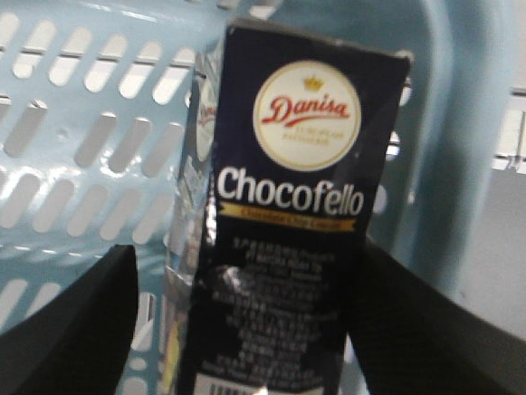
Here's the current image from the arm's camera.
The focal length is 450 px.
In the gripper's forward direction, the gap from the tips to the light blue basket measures 0.128m.
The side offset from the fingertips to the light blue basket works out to 0.095m to the left.
